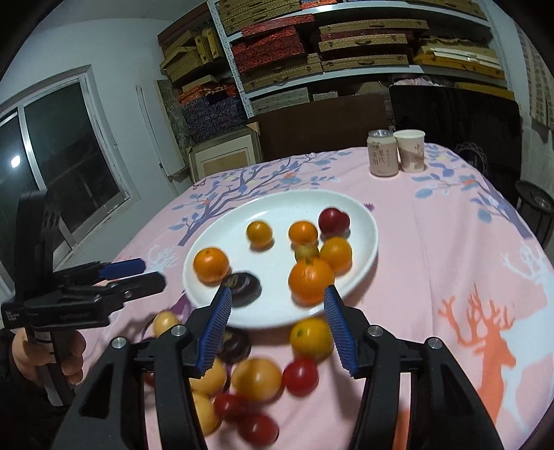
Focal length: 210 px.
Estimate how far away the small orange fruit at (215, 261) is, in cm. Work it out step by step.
Actual span ≈ 4.5 cm
Edges: (195, 272), (227, 256)
Apparent span = √((227 - 195)² + (272 - 256)²) = 36 px
Distance = focal length · actual span / apparent span = 210 · 4.5 / 36 = 26.2 cm
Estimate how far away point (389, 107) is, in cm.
95.3
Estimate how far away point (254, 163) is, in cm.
137.7
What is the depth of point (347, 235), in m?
0.272
